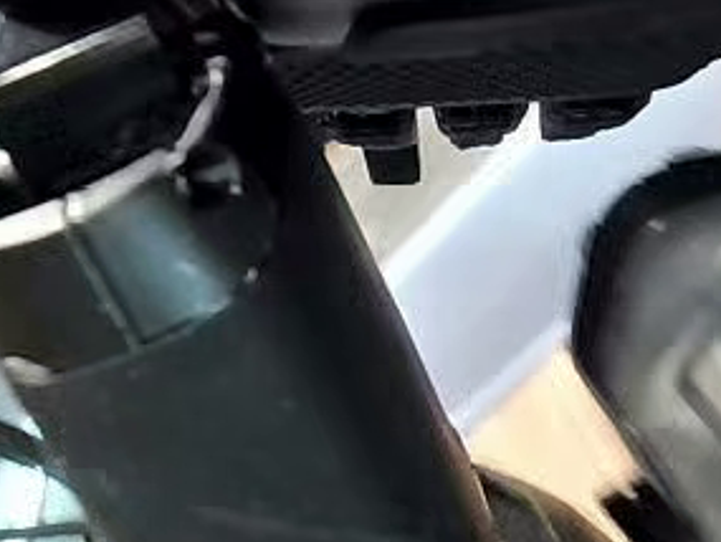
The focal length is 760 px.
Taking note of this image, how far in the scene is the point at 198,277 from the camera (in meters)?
0.062

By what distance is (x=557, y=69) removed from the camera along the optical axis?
0.071m

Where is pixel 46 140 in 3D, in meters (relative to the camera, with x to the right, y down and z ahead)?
(-0.025, -0.011, 0.063)

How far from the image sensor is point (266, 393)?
0.220 feet

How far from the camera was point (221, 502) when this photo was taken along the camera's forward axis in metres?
0.071

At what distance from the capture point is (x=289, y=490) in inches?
2.79

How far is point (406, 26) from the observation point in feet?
0.211

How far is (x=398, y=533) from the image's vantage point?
0.075 metres

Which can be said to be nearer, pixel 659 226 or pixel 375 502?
pixel 375 502

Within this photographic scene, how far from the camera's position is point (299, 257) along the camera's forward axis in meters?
0.067

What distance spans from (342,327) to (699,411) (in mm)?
220

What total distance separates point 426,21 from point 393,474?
0.138 ft

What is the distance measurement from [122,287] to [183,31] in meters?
0.021

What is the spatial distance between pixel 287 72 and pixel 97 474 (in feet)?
0.132

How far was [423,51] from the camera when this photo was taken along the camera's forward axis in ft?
0.221

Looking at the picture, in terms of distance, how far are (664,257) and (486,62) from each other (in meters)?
0.254

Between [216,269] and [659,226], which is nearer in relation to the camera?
[216,269]

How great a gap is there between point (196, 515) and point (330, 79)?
4.3 centimetres

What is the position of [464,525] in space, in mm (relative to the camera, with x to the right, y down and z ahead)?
(11, 27, 82)

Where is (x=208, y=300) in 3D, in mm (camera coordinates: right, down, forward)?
(-12, 2, 63)
